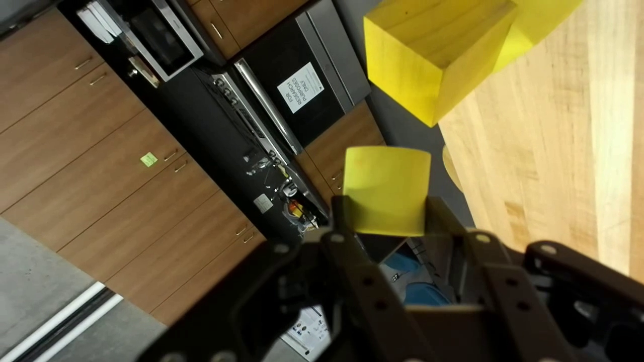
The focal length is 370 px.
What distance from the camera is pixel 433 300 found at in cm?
305.4

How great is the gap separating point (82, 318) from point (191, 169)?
1.309 metres

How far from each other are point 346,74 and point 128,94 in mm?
1473

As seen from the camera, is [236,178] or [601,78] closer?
[601,78]

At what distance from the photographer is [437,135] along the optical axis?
265.1 cm

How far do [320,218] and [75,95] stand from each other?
6.031 feet

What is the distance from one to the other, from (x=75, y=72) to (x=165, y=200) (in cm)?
97.9

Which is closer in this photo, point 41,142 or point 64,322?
point 41,142

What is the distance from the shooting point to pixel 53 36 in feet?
6.665

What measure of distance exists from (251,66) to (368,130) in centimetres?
119.7

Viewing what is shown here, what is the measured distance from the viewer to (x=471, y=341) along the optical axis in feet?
0.275

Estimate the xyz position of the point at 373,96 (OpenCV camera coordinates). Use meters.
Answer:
(0.417, -0.694, 3.015)

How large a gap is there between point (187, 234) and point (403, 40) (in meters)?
2.881

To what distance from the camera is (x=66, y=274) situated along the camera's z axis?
2.595 meters

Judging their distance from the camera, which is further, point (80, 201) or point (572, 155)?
point (80, 201)

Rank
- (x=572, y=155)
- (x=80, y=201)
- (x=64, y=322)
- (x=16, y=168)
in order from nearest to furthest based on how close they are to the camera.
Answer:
(x=572, y=155), (x=16, y=168), (x=80, y=201), (x=64, y=322)

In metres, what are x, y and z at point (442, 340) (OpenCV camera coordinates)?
(0.027, 0.036, 0.083)

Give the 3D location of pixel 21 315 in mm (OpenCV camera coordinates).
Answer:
(-2045, 920, 2516)

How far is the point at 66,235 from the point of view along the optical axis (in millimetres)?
2377

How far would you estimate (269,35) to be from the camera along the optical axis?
7.544 feet

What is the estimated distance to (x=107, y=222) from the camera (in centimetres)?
249.1

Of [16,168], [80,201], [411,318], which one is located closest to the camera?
[411,318]

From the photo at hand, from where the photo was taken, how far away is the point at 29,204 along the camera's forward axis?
7.303ft
